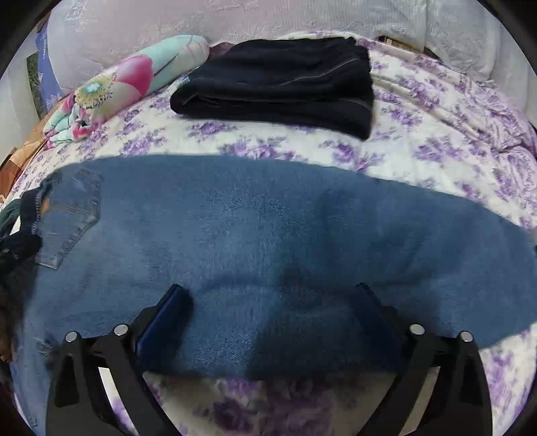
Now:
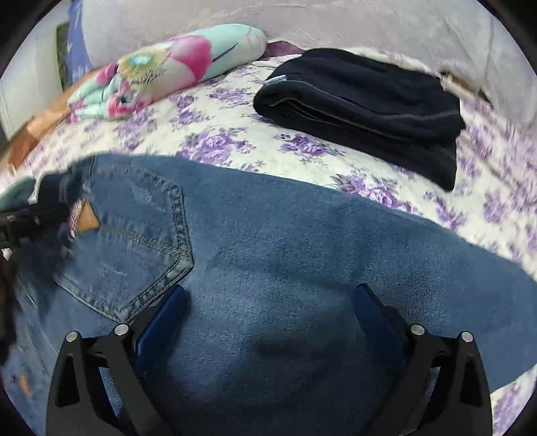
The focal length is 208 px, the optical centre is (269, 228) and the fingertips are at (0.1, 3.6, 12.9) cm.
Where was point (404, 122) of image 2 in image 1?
[299, 84]
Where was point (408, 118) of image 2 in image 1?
[302, 79]
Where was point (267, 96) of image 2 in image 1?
[179, 97]
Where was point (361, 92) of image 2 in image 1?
[263, 71]
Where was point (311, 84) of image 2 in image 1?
[212, 77]
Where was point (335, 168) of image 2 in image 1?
[225, 140]
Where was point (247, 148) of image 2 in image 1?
[162, 143]
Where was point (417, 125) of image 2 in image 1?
[313, 83]
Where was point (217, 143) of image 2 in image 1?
[143, 143]
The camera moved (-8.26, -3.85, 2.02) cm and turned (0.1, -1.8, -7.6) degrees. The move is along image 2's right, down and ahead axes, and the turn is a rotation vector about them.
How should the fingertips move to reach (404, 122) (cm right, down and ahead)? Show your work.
In image 1: (299, 84)
Lens distortion: too large to triangulate
Depth by eye ≈ 15.7 cm
Right of the camera ≈ 13.7 cm
Down from the camera ≈ -10.7 cm
From the fingertips = (right, down, depth) - fingertips = (13.7, -10.7, 15.7) - (0.1, 3.6, 12.9) = (13.6, -14.3, 2.8) cm
Is that point where the fingertips would close? no
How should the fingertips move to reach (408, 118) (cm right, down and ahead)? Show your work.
In image 1: (302, 79)
Lens distortion: too large to triangulate
Depth by eye ≈ 15.6 cm
Right of the camera ≈ 14.4 cm
Down from the camera ≈ -11.4 cm
From the fingertips = (right, down, depth) - fingertips = (14.4, -11.4, 15.6) - (0.1, 3.6, 12.9) = (14.3, -15.0, 2.7) cm
Is that point where the fingertips would close? no
